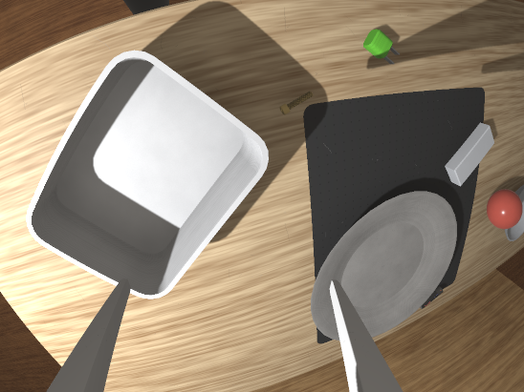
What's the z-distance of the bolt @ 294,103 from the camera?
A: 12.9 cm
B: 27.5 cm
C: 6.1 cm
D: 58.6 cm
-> B: 27.5 cm
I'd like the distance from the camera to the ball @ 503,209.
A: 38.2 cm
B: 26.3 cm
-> A: 38.2 cm
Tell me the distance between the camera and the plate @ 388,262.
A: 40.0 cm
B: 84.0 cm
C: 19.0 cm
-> A: 40.0 cm
